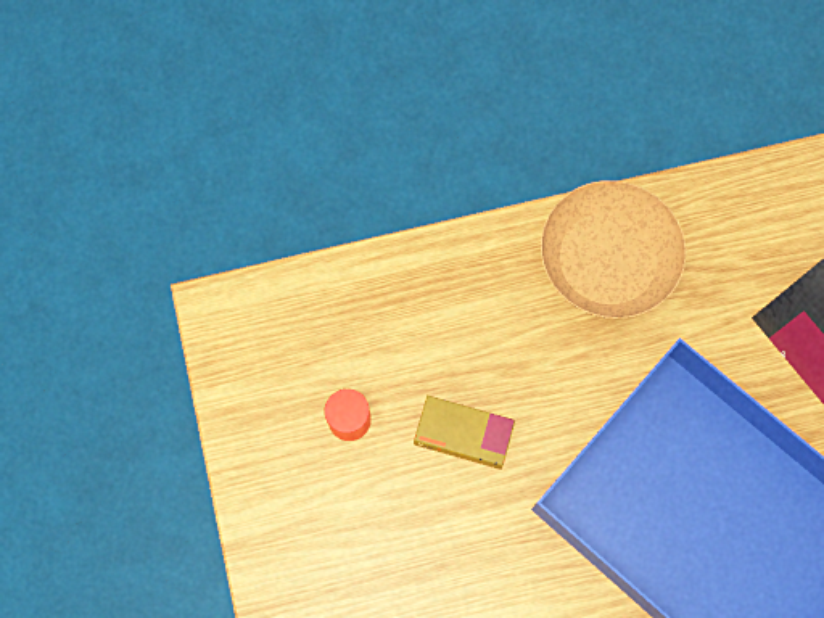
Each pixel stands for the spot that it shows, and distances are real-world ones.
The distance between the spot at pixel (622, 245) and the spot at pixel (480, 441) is 19.8 centimetres.
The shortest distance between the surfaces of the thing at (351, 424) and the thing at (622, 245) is 16.8 centimetres.
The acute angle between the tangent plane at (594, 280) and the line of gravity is 90°.
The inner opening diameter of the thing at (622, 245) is 11.0 centimetres.
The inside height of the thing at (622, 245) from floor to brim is 2.3 centimetres.
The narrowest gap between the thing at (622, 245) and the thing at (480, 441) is 9.8 centimetres.
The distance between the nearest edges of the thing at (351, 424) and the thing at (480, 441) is 3.6 centimetres.
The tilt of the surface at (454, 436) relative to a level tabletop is 0°.
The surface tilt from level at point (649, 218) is 47°.
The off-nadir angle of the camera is 16°.
